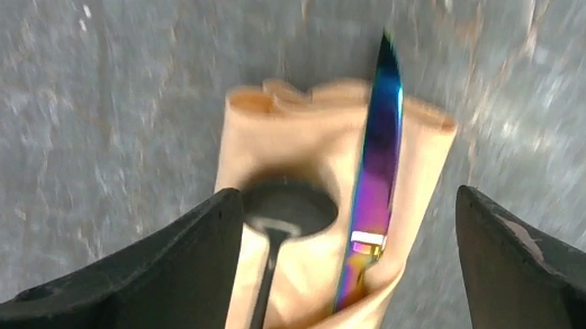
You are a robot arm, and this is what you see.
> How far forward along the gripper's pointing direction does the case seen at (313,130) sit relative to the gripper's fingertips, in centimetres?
5.8 cm
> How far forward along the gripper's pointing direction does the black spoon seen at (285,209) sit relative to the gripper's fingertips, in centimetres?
3.9 cm
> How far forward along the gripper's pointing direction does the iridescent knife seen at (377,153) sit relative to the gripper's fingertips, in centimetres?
5.6 cm
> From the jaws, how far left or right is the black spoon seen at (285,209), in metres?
left: 0.030 m
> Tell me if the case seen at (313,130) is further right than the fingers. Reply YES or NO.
NO
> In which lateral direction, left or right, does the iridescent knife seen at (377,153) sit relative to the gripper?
right
